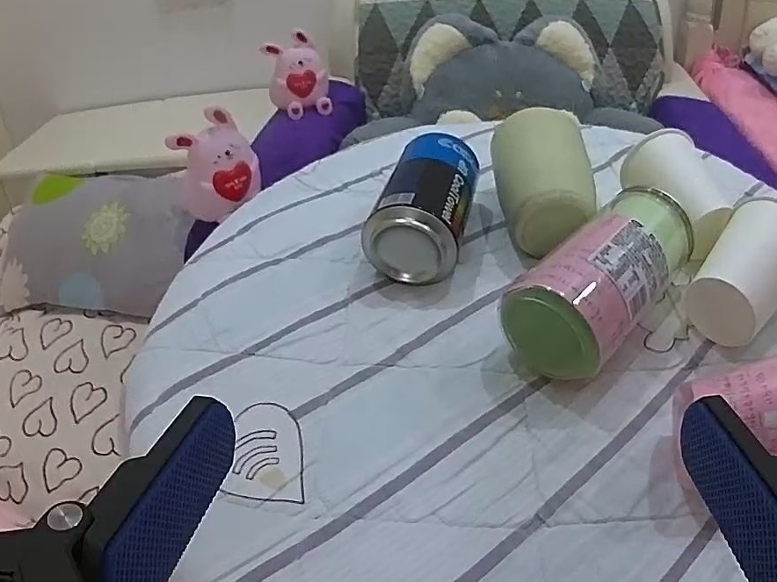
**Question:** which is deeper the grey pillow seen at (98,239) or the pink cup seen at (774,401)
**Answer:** the grey pillow

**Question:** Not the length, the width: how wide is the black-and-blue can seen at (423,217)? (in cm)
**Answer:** 5.8cm

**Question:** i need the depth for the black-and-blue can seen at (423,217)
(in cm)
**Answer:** 33.1cm

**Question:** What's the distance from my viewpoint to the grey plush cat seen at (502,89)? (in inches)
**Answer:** 37.8in

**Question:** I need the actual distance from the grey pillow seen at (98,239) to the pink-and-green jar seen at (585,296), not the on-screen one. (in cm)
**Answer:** 100.5cm

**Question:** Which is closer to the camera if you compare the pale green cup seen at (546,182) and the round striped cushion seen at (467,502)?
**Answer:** the round striped cushion

